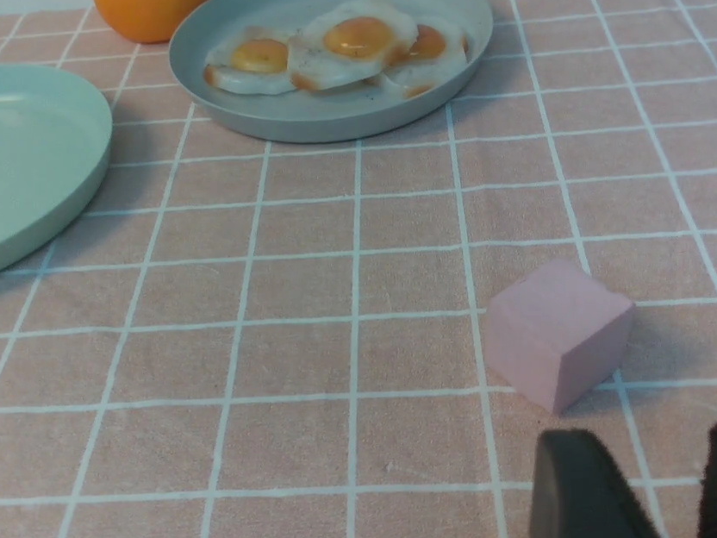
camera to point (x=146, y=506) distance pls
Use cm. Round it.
26 cm or so.
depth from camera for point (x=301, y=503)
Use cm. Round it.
Somewhere near 26 cm.
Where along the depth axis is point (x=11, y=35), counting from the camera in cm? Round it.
Around 55 cm.
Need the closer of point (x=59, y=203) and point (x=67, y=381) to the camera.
That would be point (x=67, y=381).
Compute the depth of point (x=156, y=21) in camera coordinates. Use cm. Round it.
Maybe 50 cm.
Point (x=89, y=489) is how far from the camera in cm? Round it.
It's about 27 cm away.
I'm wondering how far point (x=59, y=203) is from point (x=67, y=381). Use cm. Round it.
It's about 10 cm.
